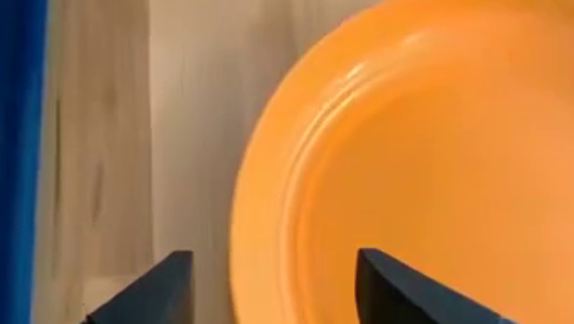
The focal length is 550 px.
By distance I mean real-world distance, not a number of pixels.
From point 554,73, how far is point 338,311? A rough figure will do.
Close to 0.16 m.

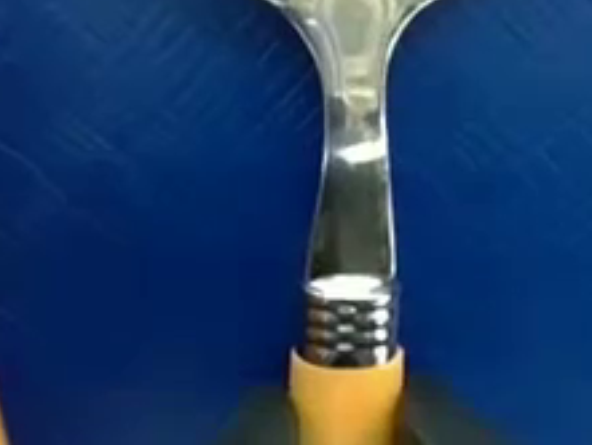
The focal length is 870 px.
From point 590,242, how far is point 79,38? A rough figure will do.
Close to 0.06 m.

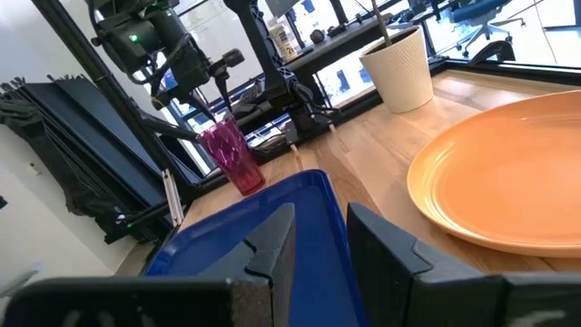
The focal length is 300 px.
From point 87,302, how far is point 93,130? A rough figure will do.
Close to 3.23 m.

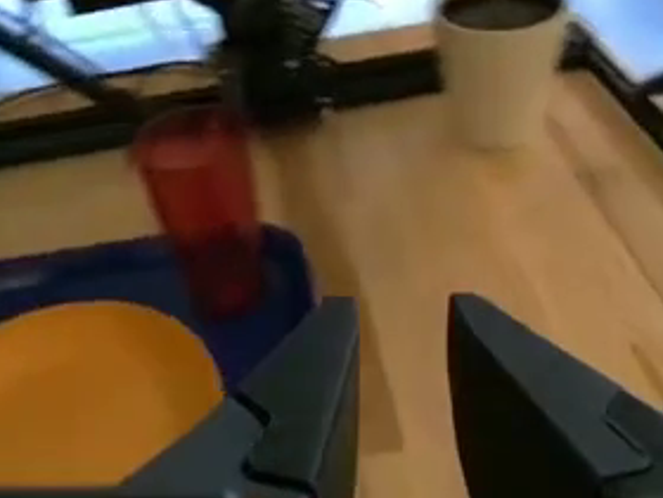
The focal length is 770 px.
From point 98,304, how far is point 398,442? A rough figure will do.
Close to 0.26 m.

